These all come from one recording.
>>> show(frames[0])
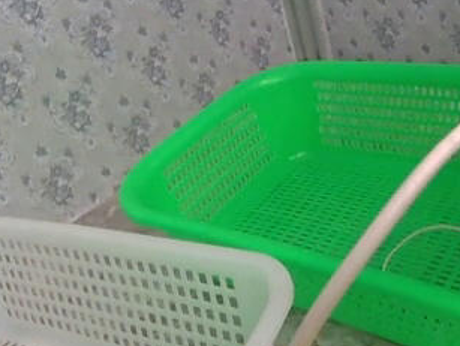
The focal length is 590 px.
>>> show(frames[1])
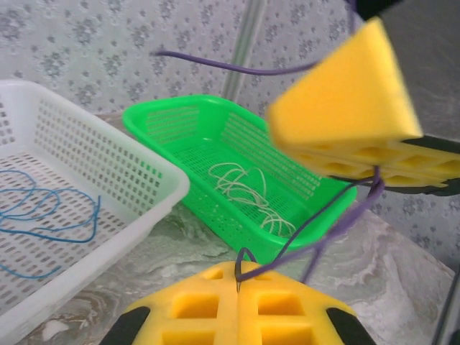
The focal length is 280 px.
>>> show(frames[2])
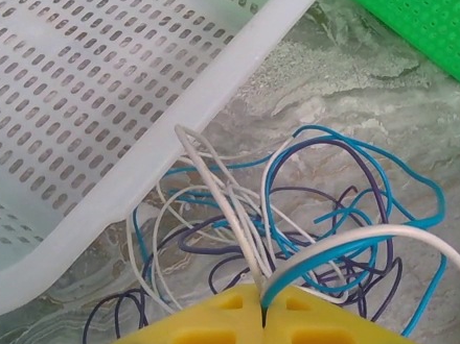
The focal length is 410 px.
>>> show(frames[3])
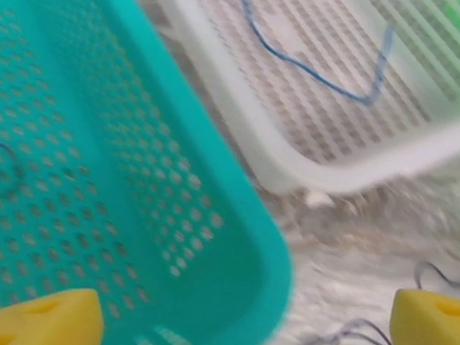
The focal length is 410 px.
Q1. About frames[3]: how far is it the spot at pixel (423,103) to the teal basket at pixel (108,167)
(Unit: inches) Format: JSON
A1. {"value_in": 10.8}

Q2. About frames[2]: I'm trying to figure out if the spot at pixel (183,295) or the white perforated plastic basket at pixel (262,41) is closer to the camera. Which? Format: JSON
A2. {"value": "white perforated plastic basket at pixel (262,41)"}

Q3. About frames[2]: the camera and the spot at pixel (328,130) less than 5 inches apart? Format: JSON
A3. {"value": false}

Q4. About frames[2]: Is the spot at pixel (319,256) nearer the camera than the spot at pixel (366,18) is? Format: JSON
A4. {"value": true}

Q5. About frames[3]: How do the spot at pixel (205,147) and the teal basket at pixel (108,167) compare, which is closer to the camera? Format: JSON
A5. {"value": "spot at pixel (205,147)"}

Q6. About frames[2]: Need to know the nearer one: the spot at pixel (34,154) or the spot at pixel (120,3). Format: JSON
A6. {"value": "spot at pixel (34,154)"}

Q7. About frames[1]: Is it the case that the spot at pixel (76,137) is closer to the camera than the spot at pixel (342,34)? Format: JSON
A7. {"value": true}

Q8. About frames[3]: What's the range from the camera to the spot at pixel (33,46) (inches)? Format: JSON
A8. {"value_in": 12.0}

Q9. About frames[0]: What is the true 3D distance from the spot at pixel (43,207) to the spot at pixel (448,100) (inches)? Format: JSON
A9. {"value_in": 17.4}

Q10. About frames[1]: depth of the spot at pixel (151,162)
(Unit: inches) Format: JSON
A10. {"value_in": 14.7}

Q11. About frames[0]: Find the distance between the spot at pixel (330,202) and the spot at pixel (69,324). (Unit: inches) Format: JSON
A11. {"value_in": 9.9}

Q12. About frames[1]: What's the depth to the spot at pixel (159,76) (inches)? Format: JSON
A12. {"value_in": 27.7}

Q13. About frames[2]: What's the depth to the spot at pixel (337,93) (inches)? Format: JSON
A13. {"value_in": 11.3}

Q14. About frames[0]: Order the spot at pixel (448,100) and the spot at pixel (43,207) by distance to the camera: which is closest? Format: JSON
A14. {"value": "spot at pixel (448,100)"}

